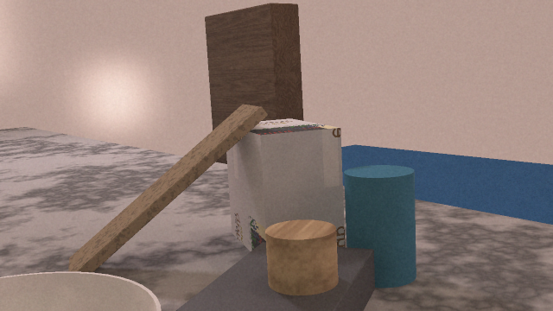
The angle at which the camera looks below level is 9 degrees.
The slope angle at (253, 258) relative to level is 0 degrees.
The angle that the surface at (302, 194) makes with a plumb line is 0 degrees.
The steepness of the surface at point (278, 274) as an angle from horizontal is 90 degrees.
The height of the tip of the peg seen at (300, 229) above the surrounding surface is 2.4 centimetres.
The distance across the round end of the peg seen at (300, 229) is 3.1 centimetres.
